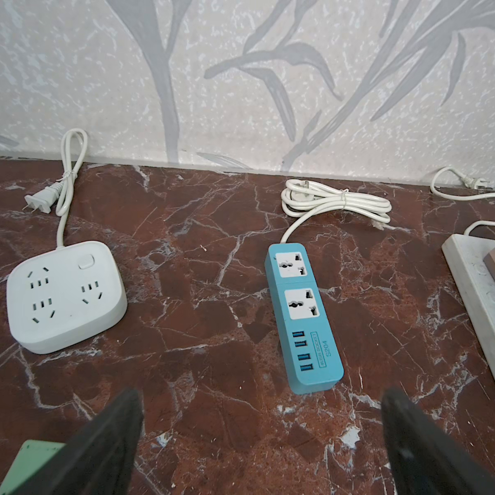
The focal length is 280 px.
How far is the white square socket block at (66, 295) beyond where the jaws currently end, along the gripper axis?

About 0.169 m.

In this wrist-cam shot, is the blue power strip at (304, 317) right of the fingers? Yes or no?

Yes.

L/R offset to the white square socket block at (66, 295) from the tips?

Left 0.193 m.

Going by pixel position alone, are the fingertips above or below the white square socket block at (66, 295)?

Below.

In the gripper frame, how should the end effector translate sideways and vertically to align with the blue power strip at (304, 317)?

Right 0.050 m; down 0.112 m.

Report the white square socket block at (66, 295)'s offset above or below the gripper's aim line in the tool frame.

Down 0.078 m.

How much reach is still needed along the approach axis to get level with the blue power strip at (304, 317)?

About 0.177 m.

